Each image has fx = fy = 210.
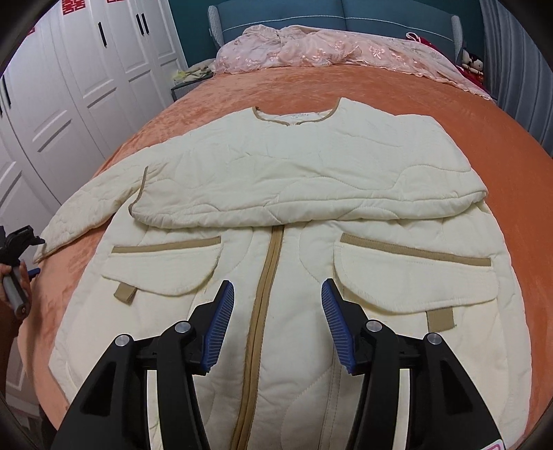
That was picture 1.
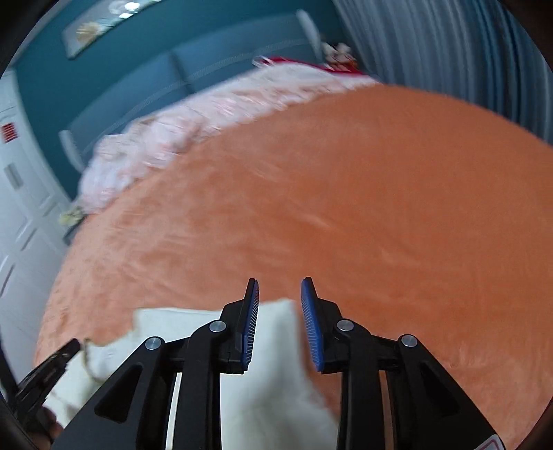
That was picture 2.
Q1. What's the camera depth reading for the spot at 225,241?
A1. 288 mm

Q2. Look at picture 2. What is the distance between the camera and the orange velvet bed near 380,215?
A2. 229 mm

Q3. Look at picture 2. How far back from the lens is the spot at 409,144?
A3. 320 mm

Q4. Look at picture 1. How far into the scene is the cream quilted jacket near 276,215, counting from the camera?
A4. 198 mm

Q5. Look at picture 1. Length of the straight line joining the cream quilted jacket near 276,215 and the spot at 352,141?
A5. 157 mm

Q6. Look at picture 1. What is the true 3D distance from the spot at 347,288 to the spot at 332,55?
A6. 1157 mm

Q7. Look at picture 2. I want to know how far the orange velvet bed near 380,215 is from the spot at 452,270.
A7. 107 mm

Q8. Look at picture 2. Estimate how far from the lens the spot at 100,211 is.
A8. 774 mm

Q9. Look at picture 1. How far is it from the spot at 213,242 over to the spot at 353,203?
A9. 135 mm

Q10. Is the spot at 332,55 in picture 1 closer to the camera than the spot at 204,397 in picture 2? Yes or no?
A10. no

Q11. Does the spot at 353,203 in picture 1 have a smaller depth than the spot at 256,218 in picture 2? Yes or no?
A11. yes

